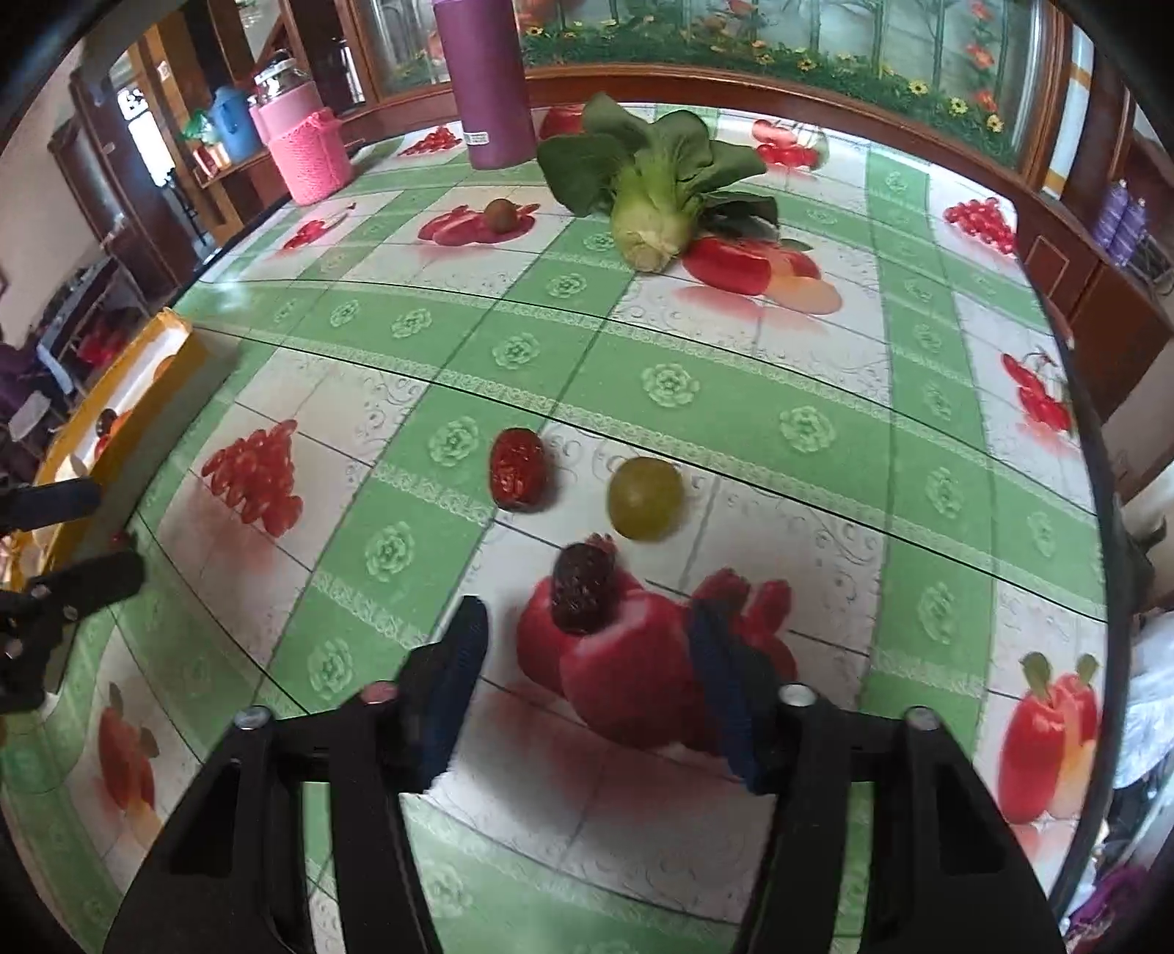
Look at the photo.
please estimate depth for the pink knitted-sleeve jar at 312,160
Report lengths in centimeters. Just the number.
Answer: 31.5
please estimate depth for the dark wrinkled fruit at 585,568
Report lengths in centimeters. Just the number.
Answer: 12.9
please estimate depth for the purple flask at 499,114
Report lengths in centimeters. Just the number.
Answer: 27.1
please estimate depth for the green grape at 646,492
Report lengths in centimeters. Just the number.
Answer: 13.2
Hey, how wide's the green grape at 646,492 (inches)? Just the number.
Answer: 0.9
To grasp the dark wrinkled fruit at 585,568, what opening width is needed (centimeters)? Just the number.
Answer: 1.8
